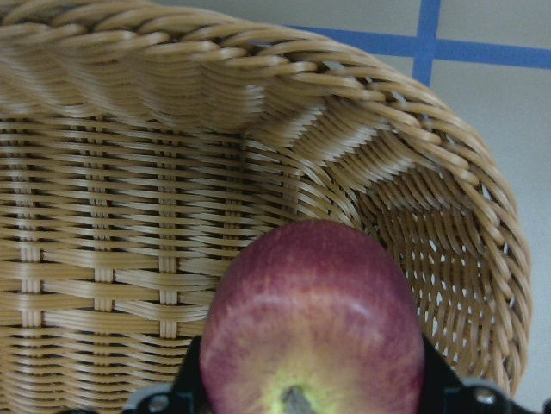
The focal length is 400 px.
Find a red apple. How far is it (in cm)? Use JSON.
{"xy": [312, 331], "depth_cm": 11.0}
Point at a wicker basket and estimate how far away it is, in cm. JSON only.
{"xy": [169, 133], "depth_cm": 19.1}
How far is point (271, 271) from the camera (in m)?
0.119
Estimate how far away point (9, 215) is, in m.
0.190
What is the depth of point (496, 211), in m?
0.151
